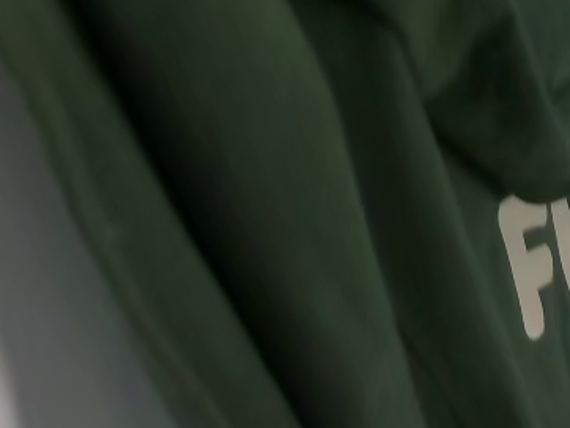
The point at (x=553, y=3) is at a depth of thirty-four centimetres.
When the point at (x=458, y=307) and the point at (x=537, y=7) are compared by distance to the camera, the closer is the point at (x=458, y=307).
The z-distance from the camera to the point at (x=162, y=219) is twenty centimetres.
The distance between the lens and the point at (x=510, y=210) is thirty-one centimetres.
By my estimate, the point at (x=386, y=228) is twenty-six centimetres from the camera.
